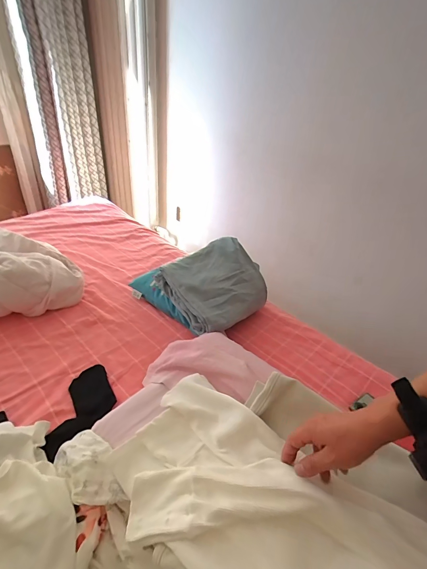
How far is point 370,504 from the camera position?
0.414 m

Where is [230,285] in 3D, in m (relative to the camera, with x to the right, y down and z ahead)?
(0.052, 0.002, 0.882)

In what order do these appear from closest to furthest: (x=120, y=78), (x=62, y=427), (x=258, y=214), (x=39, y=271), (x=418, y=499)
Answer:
(x=418, y=499)
(x=62, y=427)
(x=39, y=271)
(x=258, y=214)
(x=120, y=78)

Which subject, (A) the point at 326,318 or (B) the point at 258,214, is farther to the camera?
(B) the point at 258,214

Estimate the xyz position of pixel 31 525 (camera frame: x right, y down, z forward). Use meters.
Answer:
(-0.267, 0.352, 0.432)

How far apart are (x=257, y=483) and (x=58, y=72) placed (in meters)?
2.392

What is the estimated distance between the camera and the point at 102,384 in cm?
72.3

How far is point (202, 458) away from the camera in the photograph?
1.648 ft

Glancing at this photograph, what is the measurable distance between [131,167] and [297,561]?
7.881 ft

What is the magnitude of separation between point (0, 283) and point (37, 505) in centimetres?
59.2

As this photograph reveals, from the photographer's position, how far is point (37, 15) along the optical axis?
65.43 inches

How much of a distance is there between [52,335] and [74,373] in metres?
0.174

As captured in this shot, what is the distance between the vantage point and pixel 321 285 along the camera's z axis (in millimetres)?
1385

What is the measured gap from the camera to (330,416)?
1.286 feet

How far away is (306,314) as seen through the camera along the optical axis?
4.774 ft

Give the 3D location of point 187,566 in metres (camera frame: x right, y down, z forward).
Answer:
(-0.033, 0.356, 0.374)

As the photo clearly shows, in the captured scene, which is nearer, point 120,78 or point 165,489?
point 165,489

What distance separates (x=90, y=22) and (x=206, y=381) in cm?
243.4

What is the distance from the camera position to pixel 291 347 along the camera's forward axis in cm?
89.1

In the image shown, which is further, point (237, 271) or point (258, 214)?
point (258, 214)

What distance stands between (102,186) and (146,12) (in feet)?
3.886

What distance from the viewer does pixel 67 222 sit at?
153.5 centimetres

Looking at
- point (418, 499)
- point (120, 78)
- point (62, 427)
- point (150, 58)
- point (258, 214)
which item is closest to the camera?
point (418, 499)
